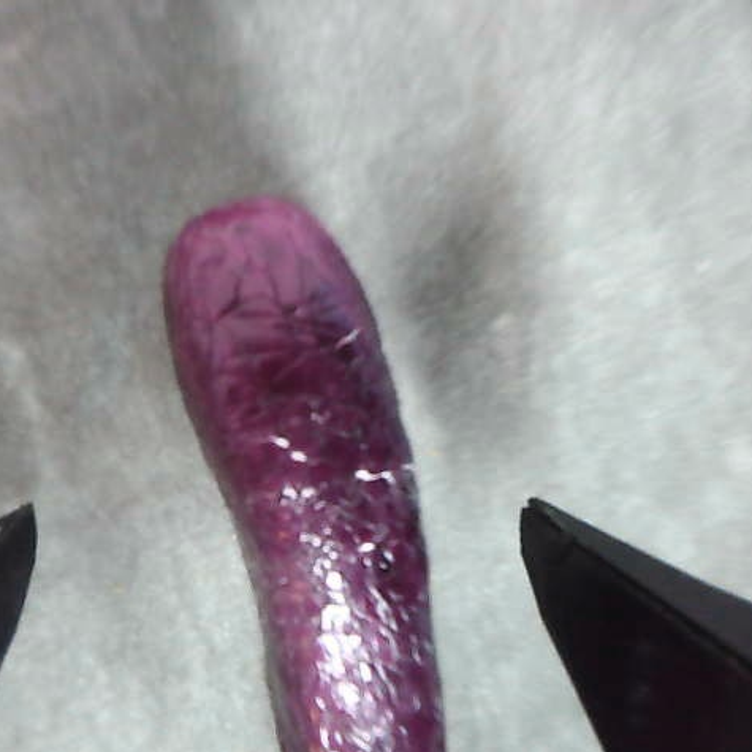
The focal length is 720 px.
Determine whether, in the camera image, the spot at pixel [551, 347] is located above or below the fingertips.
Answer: above
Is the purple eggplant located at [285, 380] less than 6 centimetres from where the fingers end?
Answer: yes
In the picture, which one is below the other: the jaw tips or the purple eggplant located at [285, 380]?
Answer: the jaw tips
